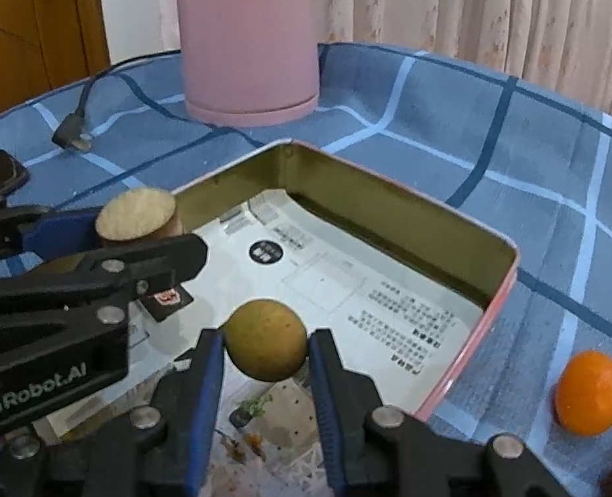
How far is it from pixel [204, 204] over to pixel [558, 336], in centimetres? 20.6 cm
The tin tray at [483, 317] — depth, in centimetres? 13.4 cm
Pixel [81, 121] nearer to the lens than the round fruit at [265, 339]? Yes or no? no
Of pixel [168, 482] and pixel [29, 14], which has the smaller depth? pixel [168, 482]
quick q: pixel [510, 347] under 10 cm from the cam? Yes or no? no
What distance separates pixel [8, 273] from the camera, in centimetres? 17.8 cm
Camera distance of pixel [558, 336], in centimetres? 18.3 cm
